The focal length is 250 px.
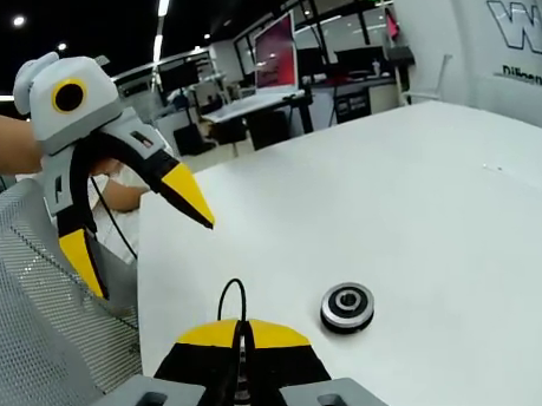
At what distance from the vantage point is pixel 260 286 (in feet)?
0.753

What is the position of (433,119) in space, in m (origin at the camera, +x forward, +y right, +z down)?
(0.601, 0.496, -0.239)

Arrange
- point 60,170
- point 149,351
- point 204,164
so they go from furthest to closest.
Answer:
point 204,164, point 149,351, point 60,170

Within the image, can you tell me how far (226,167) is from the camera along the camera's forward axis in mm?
547

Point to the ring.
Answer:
(222,295)

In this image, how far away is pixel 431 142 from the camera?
0.458 m

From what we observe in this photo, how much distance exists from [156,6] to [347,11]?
108.08 inches

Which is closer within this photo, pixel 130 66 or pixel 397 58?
pixel 397 58

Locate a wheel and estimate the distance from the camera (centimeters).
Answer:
[348,307], 16.7 centimeters

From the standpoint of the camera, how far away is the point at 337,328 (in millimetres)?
163

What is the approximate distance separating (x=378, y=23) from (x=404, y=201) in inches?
131.19

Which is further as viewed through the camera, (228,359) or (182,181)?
(182,181)

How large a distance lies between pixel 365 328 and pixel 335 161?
34.4 cm

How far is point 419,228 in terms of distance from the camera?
0.249 meters

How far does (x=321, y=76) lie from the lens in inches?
90.51

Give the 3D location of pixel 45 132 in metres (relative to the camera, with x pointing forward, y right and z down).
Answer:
(0.125, -0.169, -0.053)

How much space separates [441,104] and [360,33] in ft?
9.132

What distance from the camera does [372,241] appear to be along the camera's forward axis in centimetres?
25.2

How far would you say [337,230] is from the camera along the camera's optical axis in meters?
0.281
